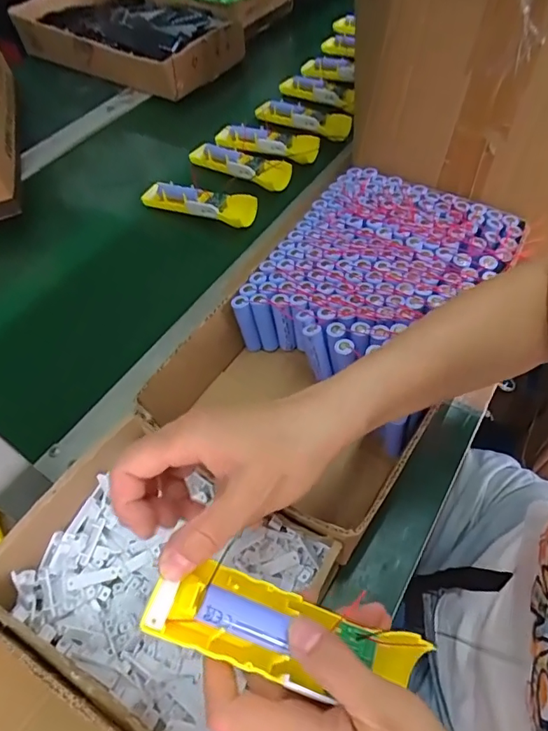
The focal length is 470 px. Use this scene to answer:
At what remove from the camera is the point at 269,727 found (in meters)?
0.22

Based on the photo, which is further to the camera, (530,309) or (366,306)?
(366,306)

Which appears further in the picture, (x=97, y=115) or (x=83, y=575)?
(x=97, y=115)

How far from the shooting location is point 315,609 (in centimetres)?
25.9

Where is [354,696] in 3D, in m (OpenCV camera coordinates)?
(0.038, 0.155, 0.215)

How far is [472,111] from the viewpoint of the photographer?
475mm

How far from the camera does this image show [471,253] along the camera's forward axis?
47.8 cm

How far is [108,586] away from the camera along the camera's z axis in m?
0.37

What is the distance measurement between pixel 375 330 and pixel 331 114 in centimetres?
46.1

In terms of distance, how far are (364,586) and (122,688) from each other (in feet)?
0.63

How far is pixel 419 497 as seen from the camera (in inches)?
16.97

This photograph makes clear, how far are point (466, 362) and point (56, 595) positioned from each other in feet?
1.13

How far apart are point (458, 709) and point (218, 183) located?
2.288 feet

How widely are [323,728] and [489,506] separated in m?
0.40

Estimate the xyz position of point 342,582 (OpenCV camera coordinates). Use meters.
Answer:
(0.056, 0.178, 0.379)

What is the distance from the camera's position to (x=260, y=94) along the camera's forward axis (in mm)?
902

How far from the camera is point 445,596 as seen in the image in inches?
18.28

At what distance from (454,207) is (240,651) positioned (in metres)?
0.48

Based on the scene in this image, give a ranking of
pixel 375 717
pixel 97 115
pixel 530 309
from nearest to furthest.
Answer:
pixel 375 717, pixel 530 309, pixel 97 115

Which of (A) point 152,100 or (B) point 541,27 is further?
(A) point 152,100

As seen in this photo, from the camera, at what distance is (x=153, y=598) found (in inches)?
9.36

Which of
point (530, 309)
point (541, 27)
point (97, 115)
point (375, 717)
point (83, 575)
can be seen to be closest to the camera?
point (375, 717)

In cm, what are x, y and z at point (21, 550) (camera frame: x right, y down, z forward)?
(-18.5, 13.6, 35.1)
